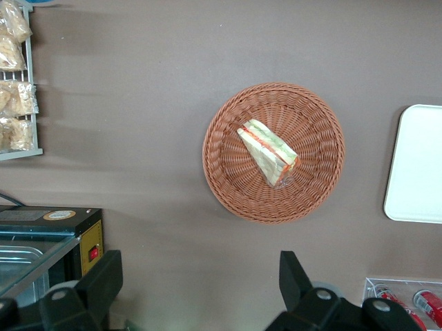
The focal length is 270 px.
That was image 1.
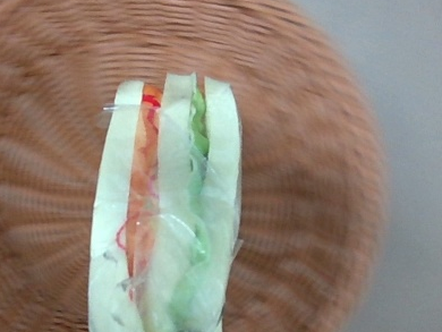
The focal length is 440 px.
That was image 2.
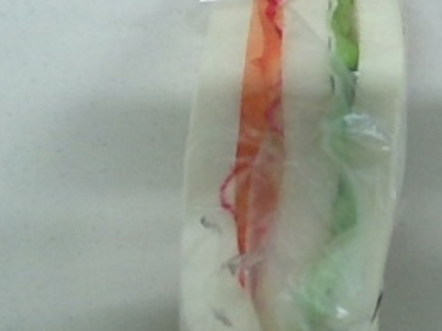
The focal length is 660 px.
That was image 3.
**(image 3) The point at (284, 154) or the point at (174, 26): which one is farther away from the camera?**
the point at (174, 26)

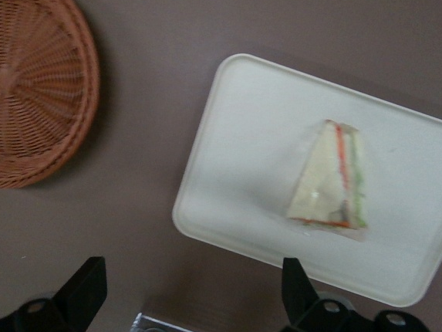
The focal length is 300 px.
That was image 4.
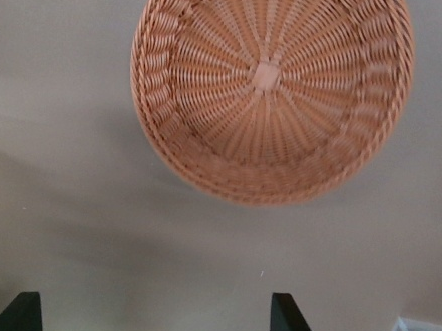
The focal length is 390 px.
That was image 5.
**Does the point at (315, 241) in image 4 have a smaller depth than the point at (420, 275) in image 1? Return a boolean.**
true

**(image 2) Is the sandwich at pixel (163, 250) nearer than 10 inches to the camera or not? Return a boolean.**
true

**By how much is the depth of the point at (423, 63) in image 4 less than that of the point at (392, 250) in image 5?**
5.8 inches

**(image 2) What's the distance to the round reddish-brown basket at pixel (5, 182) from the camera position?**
11.7 inches

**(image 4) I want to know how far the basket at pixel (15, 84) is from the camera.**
16.2 inches

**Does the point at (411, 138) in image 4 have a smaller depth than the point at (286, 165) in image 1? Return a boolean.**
true

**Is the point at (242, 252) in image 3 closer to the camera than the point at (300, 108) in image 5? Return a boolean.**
true

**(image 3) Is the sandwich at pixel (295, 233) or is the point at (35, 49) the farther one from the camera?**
the point at (35, 49)

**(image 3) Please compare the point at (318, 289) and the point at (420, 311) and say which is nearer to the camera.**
the point at (318, 289)

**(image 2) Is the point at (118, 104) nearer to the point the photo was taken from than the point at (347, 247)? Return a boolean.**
true

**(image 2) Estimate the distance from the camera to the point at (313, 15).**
11.1 inches

